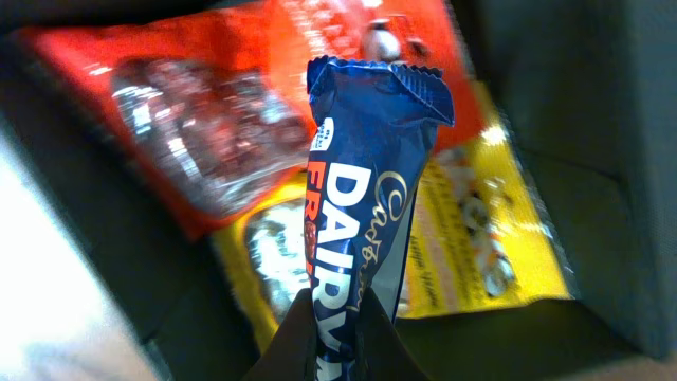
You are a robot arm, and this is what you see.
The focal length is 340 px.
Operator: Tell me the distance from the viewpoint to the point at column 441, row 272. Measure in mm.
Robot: 165
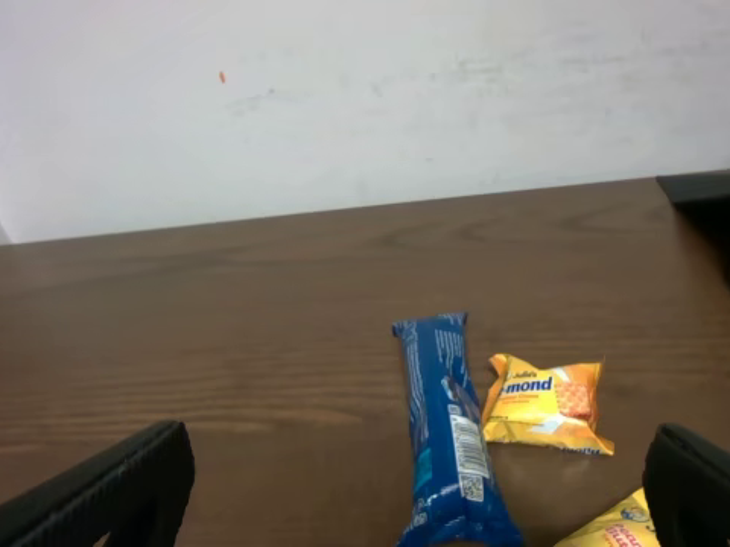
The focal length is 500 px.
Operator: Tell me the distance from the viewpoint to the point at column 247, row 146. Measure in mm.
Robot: 603
